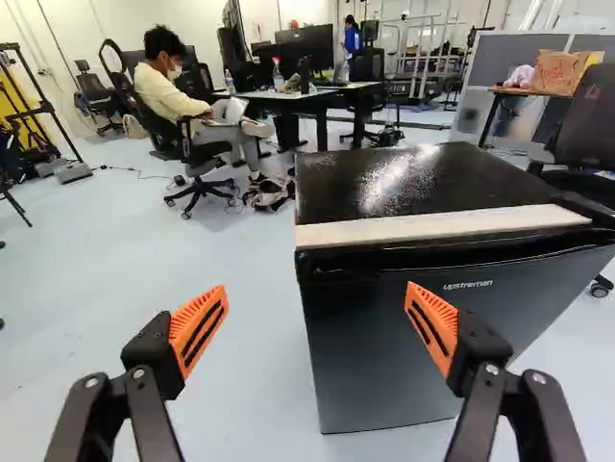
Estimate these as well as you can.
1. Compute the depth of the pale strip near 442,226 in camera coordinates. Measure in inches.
about 12.8 in
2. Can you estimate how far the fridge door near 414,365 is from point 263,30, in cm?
about 757.3 cm
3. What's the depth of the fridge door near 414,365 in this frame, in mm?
about 472 mm
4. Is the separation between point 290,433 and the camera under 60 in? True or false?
true
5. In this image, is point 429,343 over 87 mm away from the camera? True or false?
true
